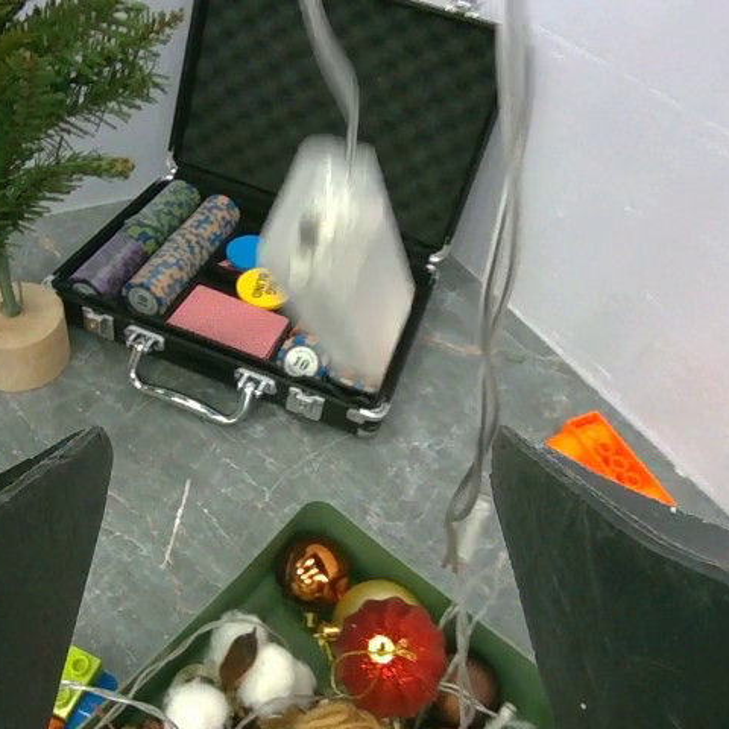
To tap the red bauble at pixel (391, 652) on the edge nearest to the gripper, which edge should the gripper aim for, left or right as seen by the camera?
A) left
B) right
A
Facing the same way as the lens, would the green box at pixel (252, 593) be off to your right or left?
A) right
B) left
B
